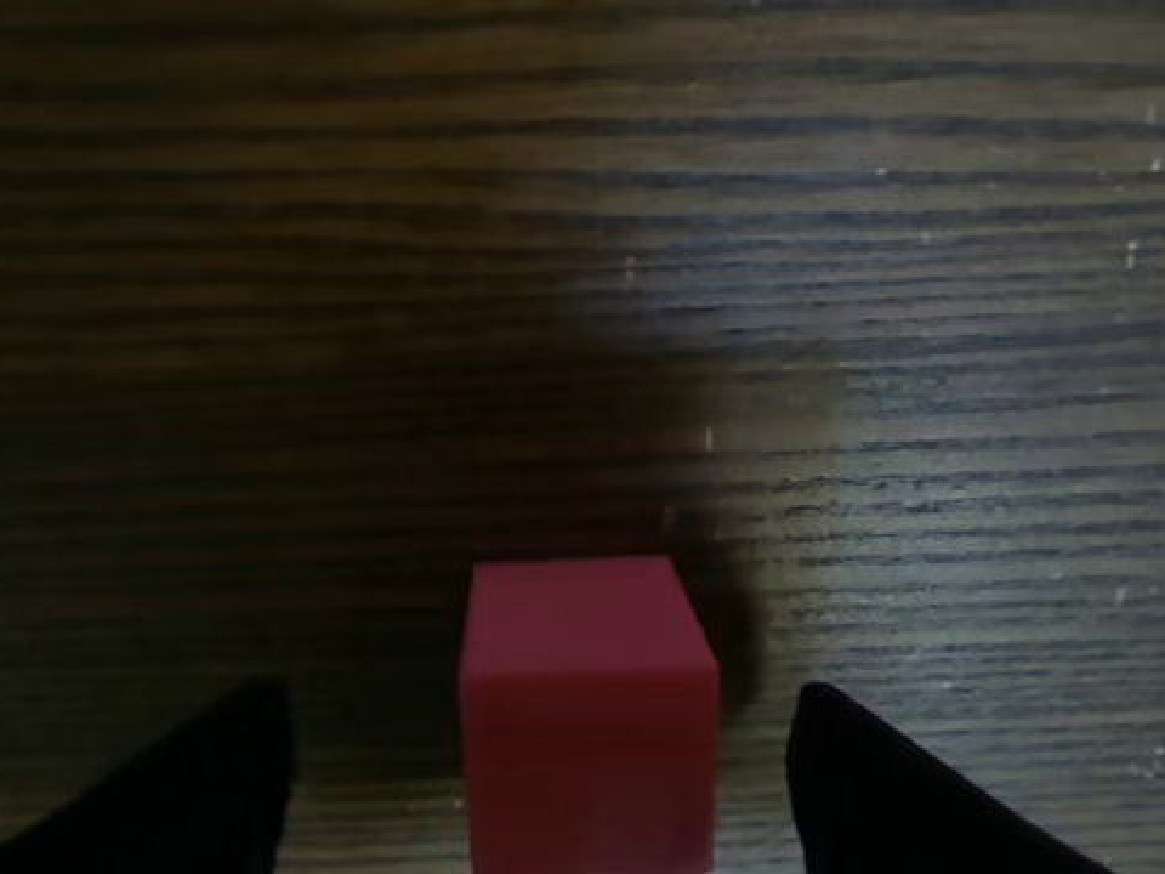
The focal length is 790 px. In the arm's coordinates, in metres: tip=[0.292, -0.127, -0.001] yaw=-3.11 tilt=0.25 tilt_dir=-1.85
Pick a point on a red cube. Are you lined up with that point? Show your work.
Red cube: pixel (586, 705)
Spot straight below the gripper: (533, 730)
Gap right in the picture: about 0.005 m
Gap up in the picture: about 0.015 m
Picture right, in the arm's axes = (cos(yaw), sin(yaw)) = (cos(-3.11), sin(-3.11)) = (-1.000, -0.032)
Picture up, in the arm's axes = (-sin(yaw), cos(yaw)) = (0.032, -1.000)
Move = gap right * picture right + gap up * picture up = 0.005 * (-1.000, -0.032) + 0.015 * (0.032, -1.000) = (-0.005, -0.015) m
Target = tip + move = (0.292, -0.127) + (-0.005, -0.015) = (0.287, -0.142) m
Length of the move = sqrt((-0.005)^2 + (-0.015)^2) = 0.016 m
Lined up (within 0.02 m)? 0.016 < 0.02, so yes
